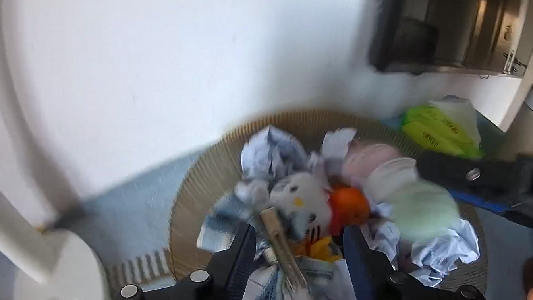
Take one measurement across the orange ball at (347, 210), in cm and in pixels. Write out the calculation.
Actual span: about 2.8 cm
Endpoints: (331, 210), (370, 211)
Span in the image = sqrt((370 - 331)^2 + (211 - 210)^2) = 39 px
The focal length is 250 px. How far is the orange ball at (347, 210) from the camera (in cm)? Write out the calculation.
Distance from the camera = focal length * actual span / span in the image = 250 * 2.8 / 39 = 17.9 cm
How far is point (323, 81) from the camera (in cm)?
28.4
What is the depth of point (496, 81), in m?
0.606
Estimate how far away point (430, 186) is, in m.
0.145
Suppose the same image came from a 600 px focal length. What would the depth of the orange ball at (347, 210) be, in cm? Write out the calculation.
Distance from the camera = focal length * actual span / span in the image = 600 * 2.8 / 39 = 43.1 cm
